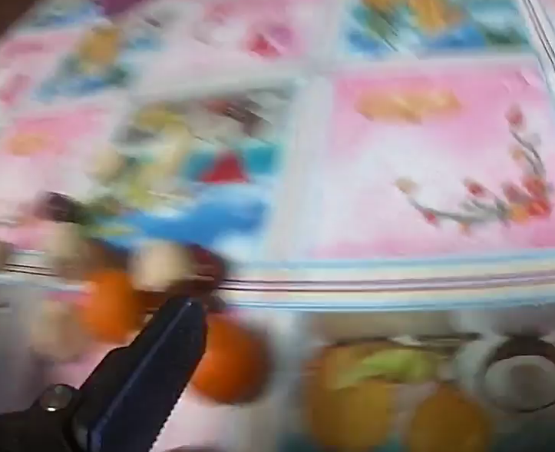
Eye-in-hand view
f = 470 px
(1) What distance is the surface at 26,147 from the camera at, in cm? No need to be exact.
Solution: 34
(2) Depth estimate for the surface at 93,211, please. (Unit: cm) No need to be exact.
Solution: 26
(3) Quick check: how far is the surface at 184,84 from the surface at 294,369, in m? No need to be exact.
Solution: 0.22
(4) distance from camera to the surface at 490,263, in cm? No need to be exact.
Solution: 18
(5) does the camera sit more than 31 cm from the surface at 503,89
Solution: Nope.
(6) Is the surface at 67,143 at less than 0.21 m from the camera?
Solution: Nope.
